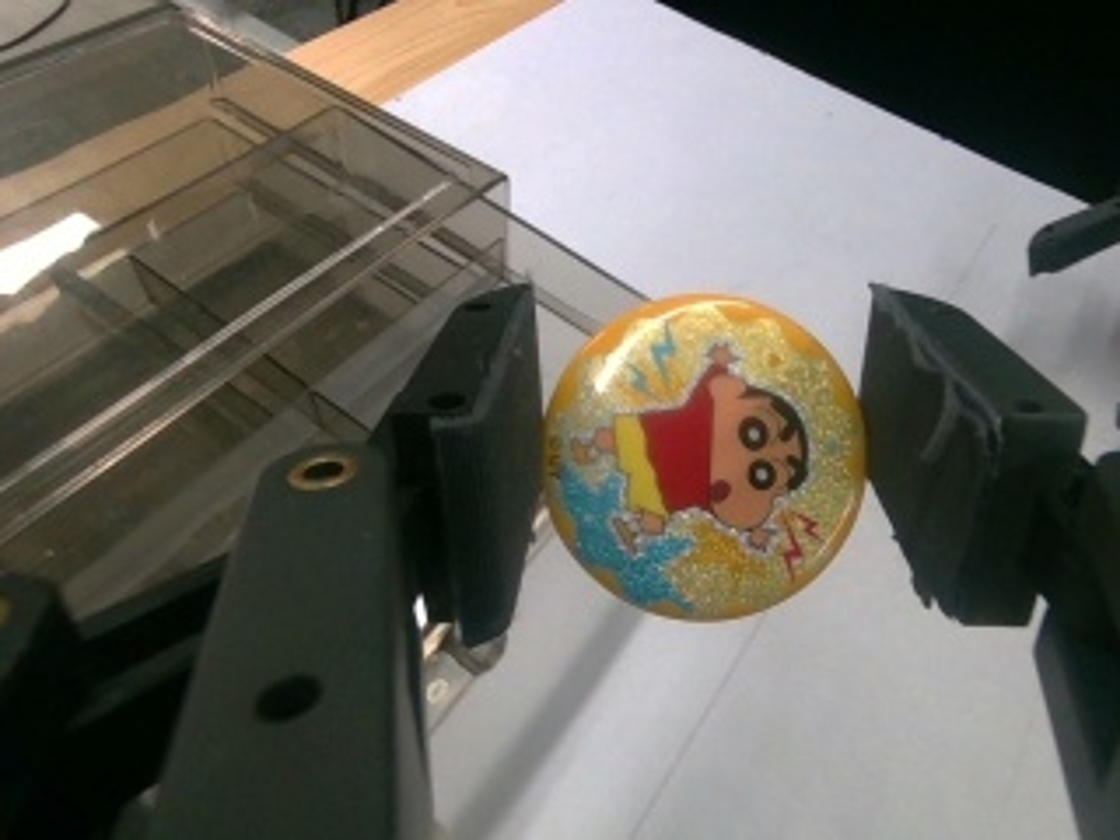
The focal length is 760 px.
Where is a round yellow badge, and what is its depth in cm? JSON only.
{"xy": [705, 460], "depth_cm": 8.8}
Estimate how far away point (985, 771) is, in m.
0.241
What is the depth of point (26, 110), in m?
0.224
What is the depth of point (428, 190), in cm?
22.4
